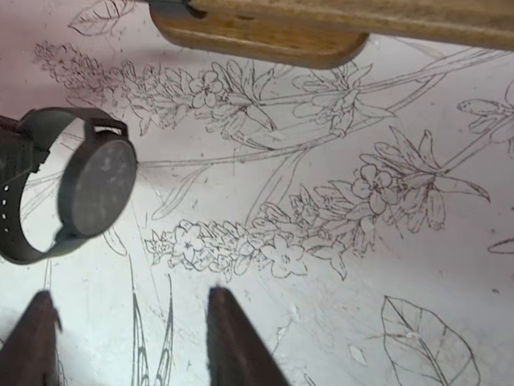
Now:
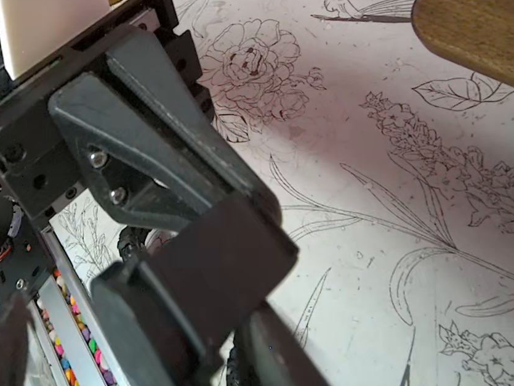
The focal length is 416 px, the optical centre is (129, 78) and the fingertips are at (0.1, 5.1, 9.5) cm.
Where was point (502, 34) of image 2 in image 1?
out of view
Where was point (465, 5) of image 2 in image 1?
out of view
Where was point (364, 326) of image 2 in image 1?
[93, 281]
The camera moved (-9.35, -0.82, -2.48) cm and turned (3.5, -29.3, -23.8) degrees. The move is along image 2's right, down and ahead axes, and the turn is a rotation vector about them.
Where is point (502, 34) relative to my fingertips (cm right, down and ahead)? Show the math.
Match in image 1: out of view, so can't triangulate
Depth ~ 22.4 cm
Right of the camera ~ 20.2 cm
Down from the camera ~ -2.2 cm
Offset = (right, down, depth) - fingertips = (20.2, -2.2, 22.4) - (0.1, 5.1, 9.5) = (20.1, -7.3, 12.9) cm
Would closing now pinch that exact spot? no
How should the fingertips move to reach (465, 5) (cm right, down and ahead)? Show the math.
Match in image 1: out of view, so can't triangulate
Depth ~ 24.2 cm
Right of the camera ~ 19.6 cm
Down from the camera ~ -3.9 cm
Offset = (right, down, depth) - fingertips = (19.6, -3.9, 24.2) - (0.1, 5.1, 9.5) = (19.5, -9.0, 14.7) cm
Would closing now pinch that exact spot? no
